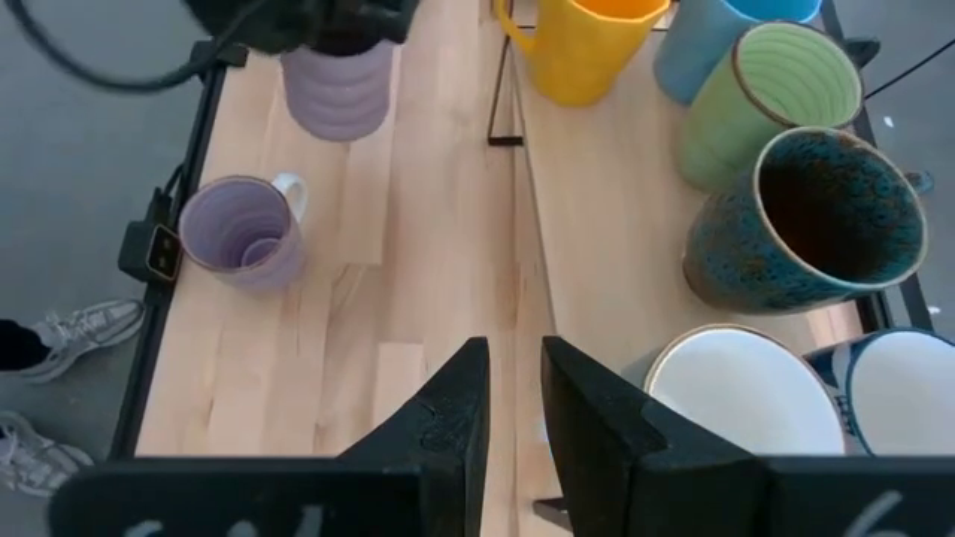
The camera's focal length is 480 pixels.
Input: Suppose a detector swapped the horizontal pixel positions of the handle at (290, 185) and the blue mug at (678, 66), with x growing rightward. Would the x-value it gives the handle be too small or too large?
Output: Too large
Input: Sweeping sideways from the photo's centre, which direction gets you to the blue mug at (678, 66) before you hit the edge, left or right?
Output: Right
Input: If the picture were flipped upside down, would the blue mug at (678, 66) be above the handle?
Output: No
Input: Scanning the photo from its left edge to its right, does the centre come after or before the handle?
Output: After
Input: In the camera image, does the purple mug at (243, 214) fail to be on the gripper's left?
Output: No
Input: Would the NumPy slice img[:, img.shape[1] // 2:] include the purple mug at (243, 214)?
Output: No
